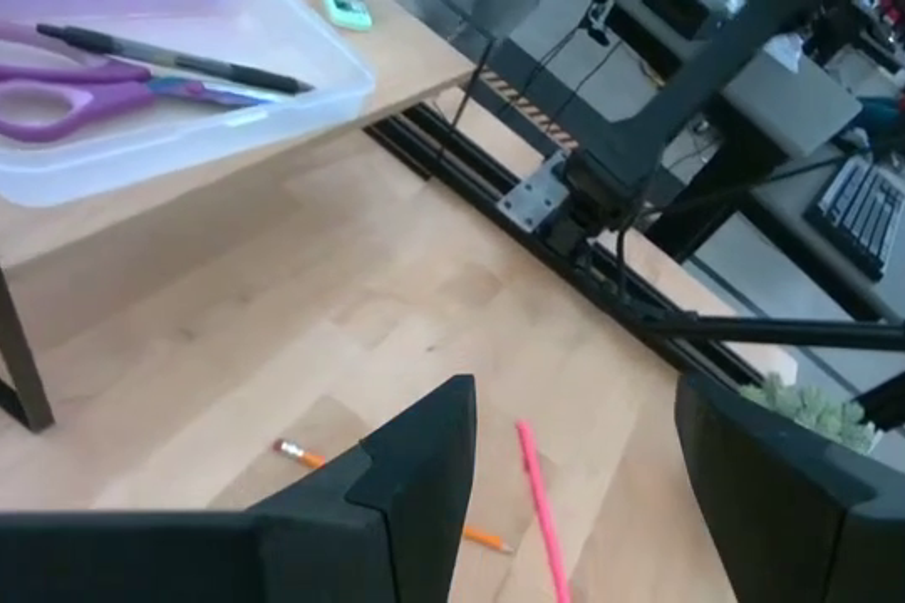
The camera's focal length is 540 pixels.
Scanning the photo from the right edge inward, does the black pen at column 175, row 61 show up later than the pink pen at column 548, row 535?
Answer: yes
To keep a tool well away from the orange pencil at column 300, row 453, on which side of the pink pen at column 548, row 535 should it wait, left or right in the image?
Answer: right
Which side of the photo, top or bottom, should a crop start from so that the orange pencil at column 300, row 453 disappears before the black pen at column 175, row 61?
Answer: bottom
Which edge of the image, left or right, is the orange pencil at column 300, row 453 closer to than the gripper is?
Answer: left
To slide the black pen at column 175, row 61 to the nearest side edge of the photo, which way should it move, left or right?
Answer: left
